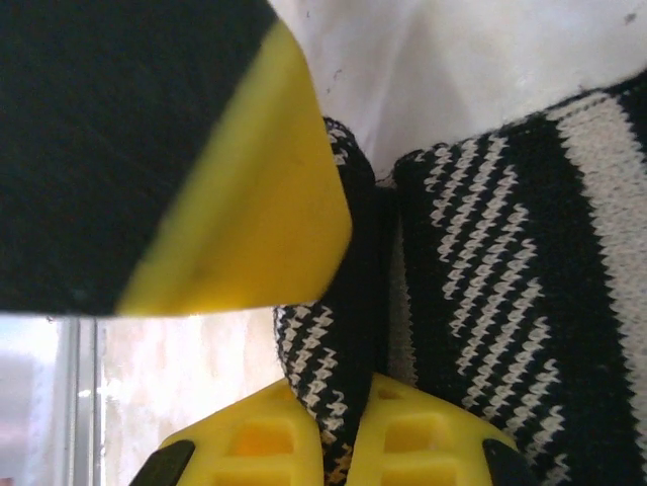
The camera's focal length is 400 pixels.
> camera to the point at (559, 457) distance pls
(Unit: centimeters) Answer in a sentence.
Along the camera's viewing axis, the point at (559, 457) is 6.6 cm out.
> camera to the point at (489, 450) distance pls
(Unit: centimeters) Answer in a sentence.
Along the camera's viewing axis, the point at (489, 450) is 6.1 cm out.
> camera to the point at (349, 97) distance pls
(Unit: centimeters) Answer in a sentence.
Along the camera's viewing axis, the point at (349, 97) is 12.7 cm out.
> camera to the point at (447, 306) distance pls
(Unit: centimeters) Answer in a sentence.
Along the camera's viewing axis, the point at (447, 306) is 8.4 cm out.
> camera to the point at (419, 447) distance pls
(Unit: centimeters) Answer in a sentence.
Along the camera's viewing axis, the point at (419, 447) is 6.9 cm out.
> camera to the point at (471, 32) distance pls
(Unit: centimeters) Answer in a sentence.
Along the camera's viewing axis, the point at (471, 32) is 10.1 cm out.
